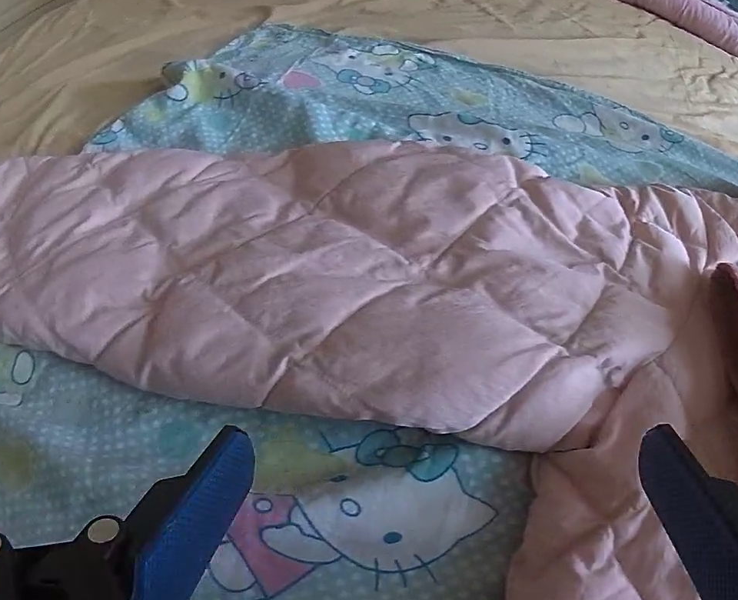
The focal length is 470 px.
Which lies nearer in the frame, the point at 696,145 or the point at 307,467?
the point at 307,467

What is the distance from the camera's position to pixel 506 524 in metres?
0.180

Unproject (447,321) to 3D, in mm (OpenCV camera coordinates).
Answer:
(34, 9, 205)

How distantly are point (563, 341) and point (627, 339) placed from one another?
29 millimetres

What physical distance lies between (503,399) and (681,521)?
0.108 metres

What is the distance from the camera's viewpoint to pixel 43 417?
196 mm

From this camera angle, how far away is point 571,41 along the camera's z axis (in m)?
0.545

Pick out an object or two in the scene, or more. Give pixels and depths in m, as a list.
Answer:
- light blue cartoon-cat blanket (307,590): 0.162 m

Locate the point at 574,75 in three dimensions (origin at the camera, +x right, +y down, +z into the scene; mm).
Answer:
(229, -264, 468)

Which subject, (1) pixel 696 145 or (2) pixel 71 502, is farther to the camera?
(1) pixel 696 145

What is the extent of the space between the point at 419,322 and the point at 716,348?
0.464 ft

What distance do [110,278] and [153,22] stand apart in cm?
50.6

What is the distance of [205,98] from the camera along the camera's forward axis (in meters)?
0.360

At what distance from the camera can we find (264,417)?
21.0 centimetres

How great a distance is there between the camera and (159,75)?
16.42 inches

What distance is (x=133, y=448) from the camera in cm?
19.2

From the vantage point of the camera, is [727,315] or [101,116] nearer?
[727,315]

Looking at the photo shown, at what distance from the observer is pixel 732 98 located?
533 millimetres
